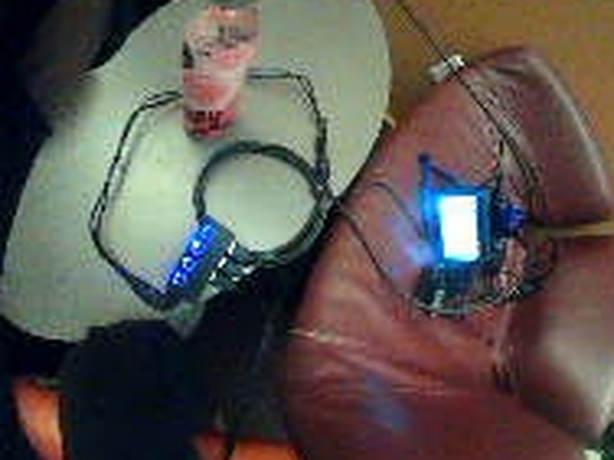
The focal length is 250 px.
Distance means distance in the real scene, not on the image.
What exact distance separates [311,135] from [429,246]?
10.25 inches

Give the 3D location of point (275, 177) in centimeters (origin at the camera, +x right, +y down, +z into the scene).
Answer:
(-4.3, -7.0, 34.6)

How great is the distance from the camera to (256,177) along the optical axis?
338 millimetres

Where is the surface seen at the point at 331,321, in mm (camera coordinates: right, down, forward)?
(26, 111, 292)

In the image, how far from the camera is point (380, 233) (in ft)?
1.157

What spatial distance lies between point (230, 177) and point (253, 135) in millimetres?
69

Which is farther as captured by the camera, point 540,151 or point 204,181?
point 540,151

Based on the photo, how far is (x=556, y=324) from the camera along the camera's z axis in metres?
0.384

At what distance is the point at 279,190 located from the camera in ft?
1.126

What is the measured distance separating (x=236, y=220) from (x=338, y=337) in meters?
0.188

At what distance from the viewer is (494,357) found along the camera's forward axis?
454mm

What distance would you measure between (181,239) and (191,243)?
0.056 ft

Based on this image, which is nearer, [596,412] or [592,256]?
[596,412]

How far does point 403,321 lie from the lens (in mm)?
327

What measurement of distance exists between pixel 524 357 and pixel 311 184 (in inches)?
26.59

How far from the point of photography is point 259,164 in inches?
13.49

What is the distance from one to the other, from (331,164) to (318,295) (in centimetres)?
19.1

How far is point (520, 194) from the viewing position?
513 mm

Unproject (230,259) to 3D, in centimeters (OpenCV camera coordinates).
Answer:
(-9.0, 3.1, 29.5)

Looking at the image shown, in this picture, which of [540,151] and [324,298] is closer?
[324,298]

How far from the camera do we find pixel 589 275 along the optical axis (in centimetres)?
37.2
